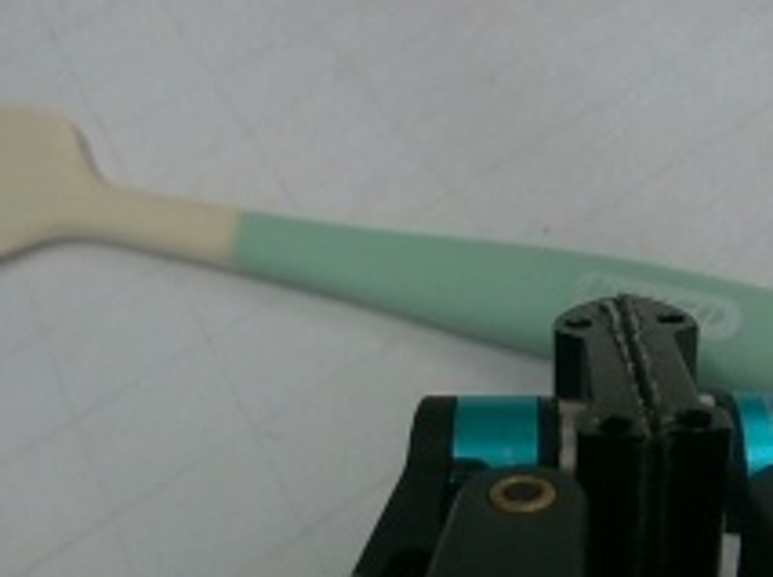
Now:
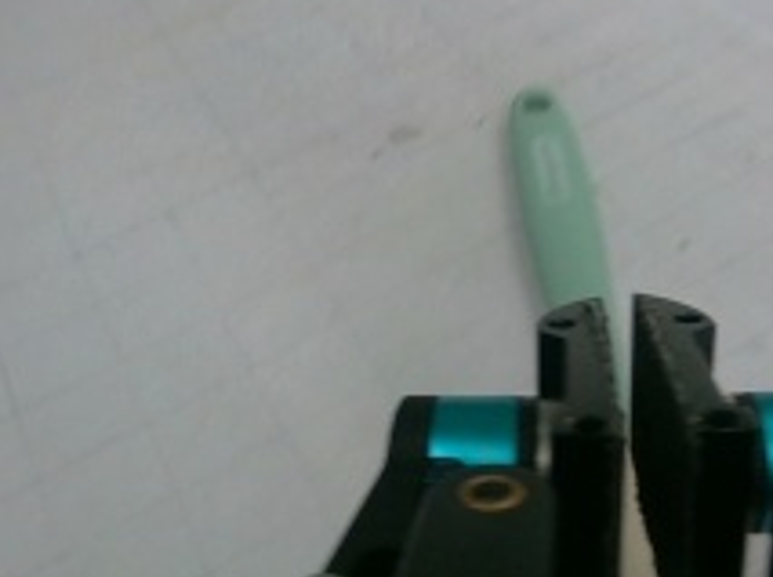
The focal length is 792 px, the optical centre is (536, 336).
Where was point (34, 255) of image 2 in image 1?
[7, 40]
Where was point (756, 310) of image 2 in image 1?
out of view
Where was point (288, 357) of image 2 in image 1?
[289, 120]
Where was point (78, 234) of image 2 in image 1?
[53, 14]
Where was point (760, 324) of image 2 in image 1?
out of view
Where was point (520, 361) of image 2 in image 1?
[558, 104]
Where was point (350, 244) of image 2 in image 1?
[356, 1]
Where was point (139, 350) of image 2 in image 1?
[123, 124]
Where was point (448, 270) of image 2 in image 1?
[470, 17]
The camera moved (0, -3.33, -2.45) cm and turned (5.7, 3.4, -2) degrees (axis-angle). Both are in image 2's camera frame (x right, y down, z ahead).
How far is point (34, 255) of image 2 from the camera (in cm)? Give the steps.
Match in image 1: (7, 40)
Lens distortion: small
Corrected for the turn = (7, 40) rotated by (-5.7, -3.4, 2) degrees = (-35, 98)
Shift in y = 98 − 255 = -157 px
Pixels from centre = 98 − 336 = -238 px
Depth = (focal length × move down − pixels from centre × move ahead) ÷ shift = (792 × (-3.33) − (-238) × (-2.45)) ÷ (-157) = (-2637.36 − 583.1) ÷ (-157) = -3220.46 ÷ (-157) = 20.5 cm
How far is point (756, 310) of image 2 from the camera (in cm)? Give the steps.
Match in image 1: out of view, so can't triangulate
Estimated depth ≈ 17.6 cm
